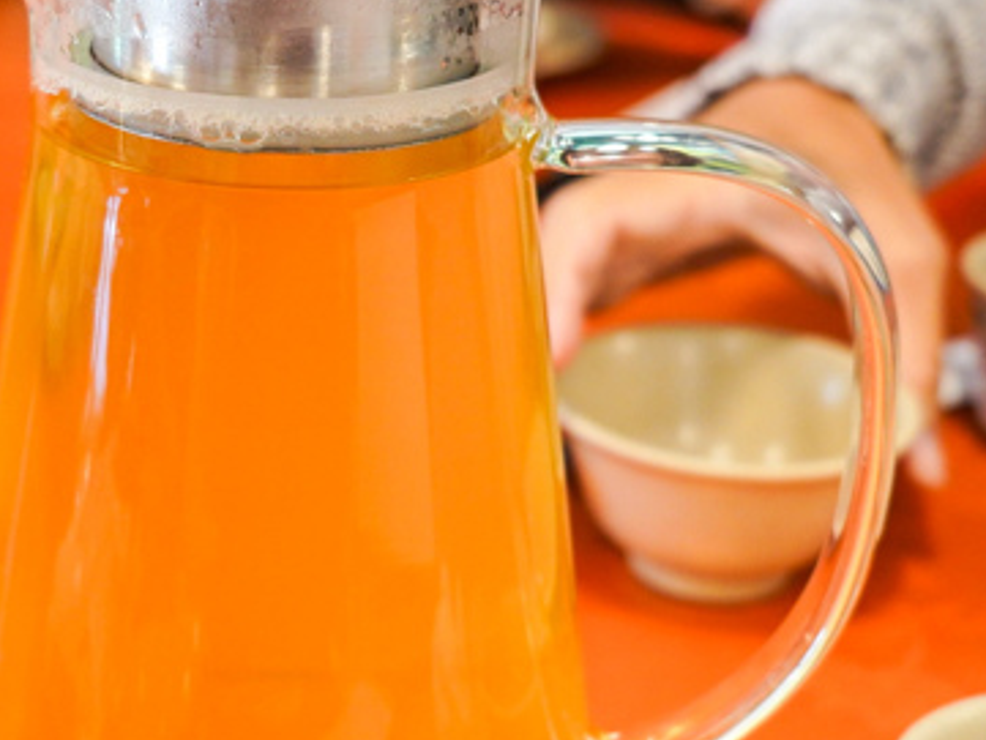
Query: What is the depth value of the glass pitcher?
Result: about 41.5 cm
Query: Depth estimate for the ceramic bowl, please.
Result: about 65.8 cm
Query: please estimate depth for the surface at <118, 288>
Result: about 41.7 cm
Query: How far does the ceramic bowl at <714, 451> sit from the glass pitcher at <299, 490>?
Result: about 26.3 cm
Query: What's the distance to the surface at <435, 533> from the camera position?
Result: about 42.3 cm
